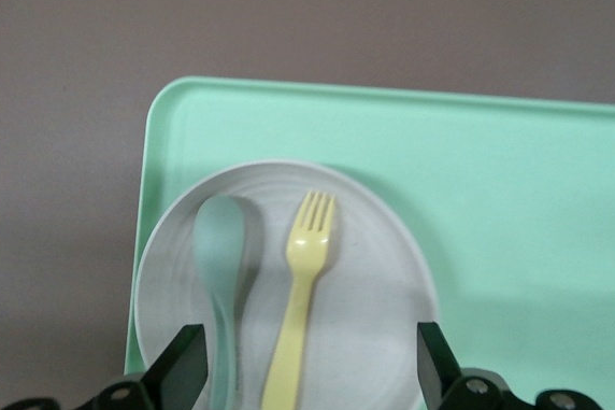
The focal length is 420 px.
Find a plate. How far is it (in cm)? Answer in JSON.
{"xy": [373, 294], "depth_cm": 26.5}
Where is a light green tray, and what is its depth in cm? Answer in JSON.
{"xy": [538, 206], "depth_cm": 24.9}
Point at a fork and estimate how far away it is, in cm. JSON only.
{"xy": [309, 236], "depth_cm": 25.9}
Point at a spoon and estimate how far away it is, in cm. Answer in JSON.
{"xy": [218, 225], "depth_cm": 25.8}
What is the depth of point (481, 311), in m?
0.256
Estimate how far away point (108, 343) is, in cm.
31.2
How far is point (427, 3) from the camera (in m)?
0.265
